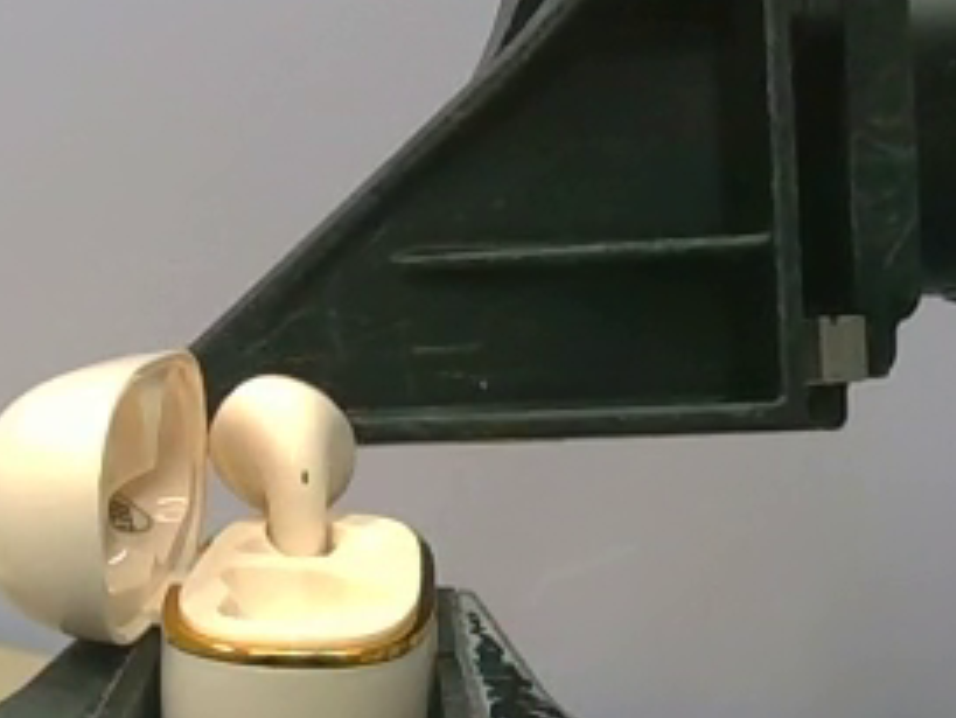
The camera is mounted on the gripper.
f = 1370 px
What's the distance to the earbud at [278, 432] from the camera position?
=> 13.5 centimetres
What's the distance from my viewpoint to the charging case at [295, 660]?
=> 10.5 centimetres
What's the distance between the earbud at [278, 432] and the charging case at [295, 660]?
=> 3.5 centimetres
